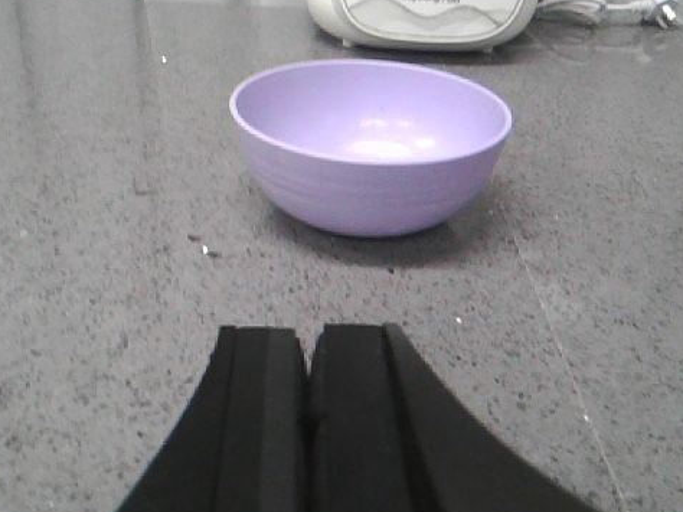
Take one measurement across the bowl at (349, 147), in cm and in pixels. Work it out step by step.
Actual span ≈ 11.4 cm
Edge pixels: (242, 147), (502, 147)
Span in pixels = 502 − 242 = 260 px
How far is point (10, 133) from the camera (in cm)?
44.7
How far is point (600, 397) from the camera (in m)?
0.256
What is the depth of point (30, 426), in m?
0.236
